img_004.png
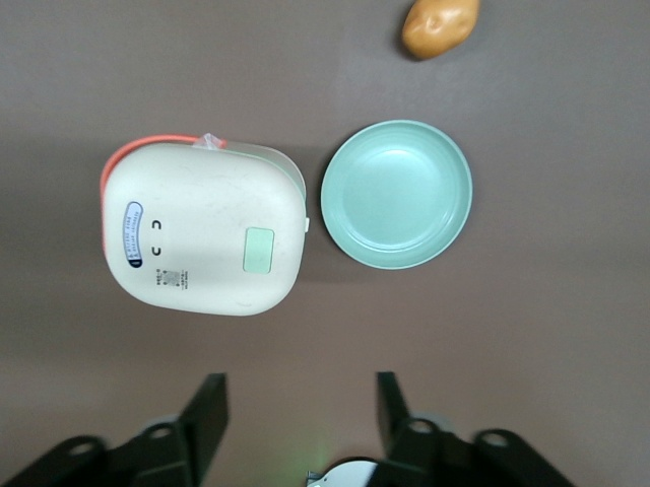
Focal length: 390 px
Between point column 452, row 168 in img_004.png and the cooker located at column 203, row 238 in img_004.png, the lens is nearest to the cooker located at column 203, row 238 in img_004.png.
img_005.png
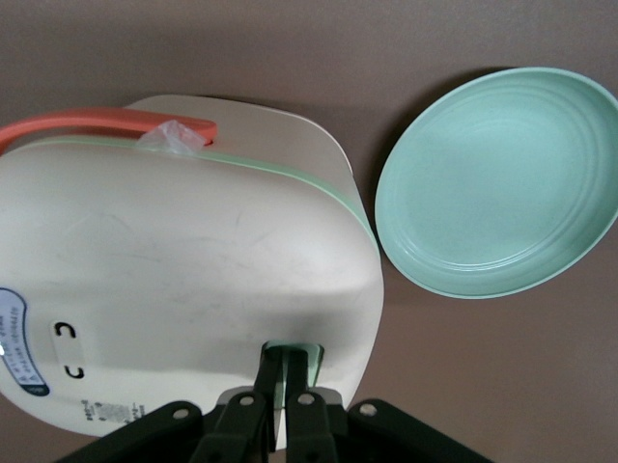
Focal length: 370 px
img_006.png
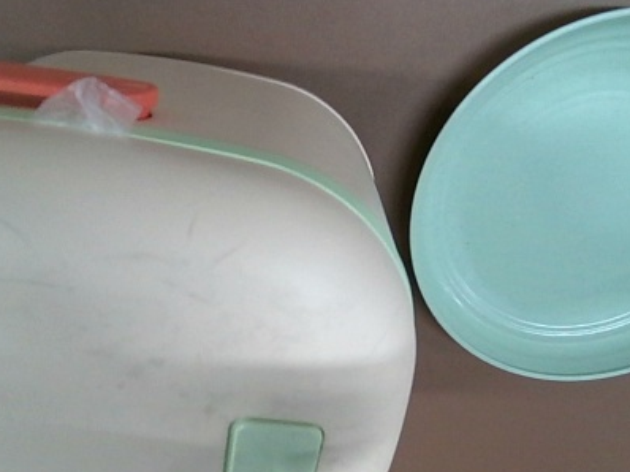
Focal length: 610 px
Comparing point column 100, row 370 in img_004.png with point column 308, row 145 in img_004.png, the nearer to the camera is point column 308, row 145 in img_004.png.
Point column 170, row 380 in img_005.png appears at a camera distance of 16.3 cm.
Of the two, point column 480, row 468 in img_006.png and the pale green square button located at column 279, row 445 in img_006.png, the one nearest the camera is the pale green square button located at column 279, row 445 in img_006.png.
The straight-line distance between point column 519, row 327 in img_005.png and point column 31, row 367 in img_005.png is 41.6 cm.
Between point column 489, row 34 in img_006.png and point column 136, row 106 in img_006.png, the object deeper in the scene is point column 489, row 34 in img_006.png.
